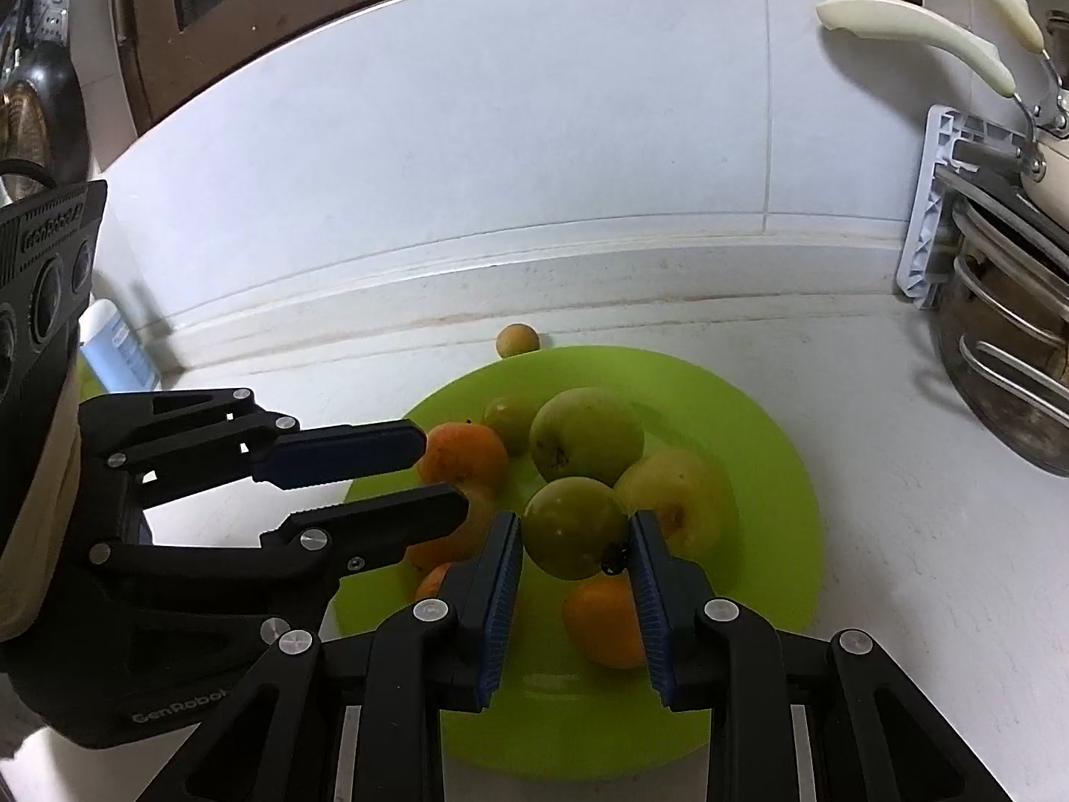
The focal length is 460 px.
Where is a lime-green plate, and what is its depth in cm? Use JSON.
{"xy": [776, 484], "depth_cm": 18.6}
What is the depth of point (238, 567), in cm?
7.6
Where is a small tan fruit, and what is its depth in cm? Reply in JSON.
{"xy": [517, 340], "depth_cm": 28.0}
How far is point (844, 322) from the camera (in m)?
0.29
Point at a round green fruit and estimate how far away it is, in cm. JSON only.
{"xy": [575, 529], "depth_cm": 10.8}
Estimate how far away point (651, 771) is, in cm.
12.3
